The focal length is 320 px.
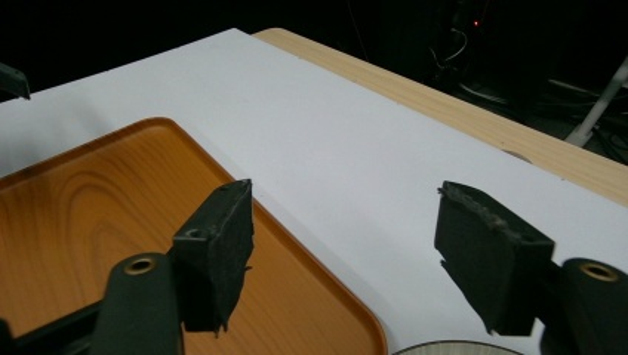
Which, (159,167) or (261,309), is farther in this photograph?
(159,167)

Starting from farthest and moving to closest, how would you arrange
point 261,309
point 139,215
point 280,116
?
point 280,116, point 139,215, point 261,309

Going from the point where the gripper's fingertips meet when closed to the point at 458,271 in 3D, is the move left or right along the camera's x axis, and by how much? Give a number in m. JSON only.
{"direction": "right", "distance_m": 0.031}

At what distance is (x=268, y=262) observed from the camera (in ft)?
0.830

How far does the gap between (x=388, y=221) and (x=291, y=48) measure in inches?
16.42

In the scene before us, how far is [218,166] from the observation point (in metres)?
0.320

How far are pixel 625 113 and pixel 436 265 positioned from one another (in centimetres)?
176.2

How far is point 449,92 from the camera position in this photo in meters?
1.625

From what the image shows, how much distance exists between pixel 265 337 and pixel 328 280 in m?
0.057

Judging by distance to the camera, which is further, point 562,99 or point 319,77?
point 562,99

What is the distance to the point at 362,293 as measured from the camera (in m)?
0.234

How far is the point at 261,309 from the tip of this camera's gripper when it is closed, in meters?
0.149

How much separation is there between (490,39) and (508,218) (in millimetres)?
1763

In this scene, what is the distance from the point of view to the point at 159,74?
499 millimetres

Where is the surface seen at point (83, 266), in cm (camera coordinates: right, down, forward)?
(-18.6, 7.2, 25.9)

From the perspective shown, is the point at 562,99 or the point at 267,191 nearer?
the point at 267,191

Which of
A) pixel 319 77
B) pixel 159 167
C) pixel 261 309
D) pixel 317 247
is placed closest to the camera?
pixel 261 309

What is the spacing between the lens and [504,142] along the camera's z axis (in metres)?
0.366

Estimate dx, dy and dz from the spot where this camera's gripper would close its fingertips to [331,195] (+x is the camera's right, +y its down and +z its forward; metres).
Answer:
(0.008, 0.008, 0.190)

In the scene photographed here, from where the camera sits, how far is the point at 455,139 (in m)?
0.349

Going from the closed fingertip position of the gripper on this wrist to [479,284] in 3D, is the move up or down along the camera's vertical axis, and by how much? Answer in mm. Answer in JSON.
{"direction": "down", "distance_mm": 18}

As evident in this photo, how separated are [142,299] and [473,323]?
0.223 meters

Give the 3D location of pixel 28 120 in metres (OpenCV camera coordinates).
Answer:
(-0.377, -0.077, 0.423)

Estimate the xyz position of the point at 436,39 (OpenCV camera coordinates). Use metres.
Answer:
(0.550, -0.622, 1.423)

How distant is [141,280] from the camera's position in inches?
2.41

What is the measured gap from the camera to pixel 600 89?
4.856 feet

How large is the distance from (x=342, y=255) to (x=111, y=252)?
0.634 ft
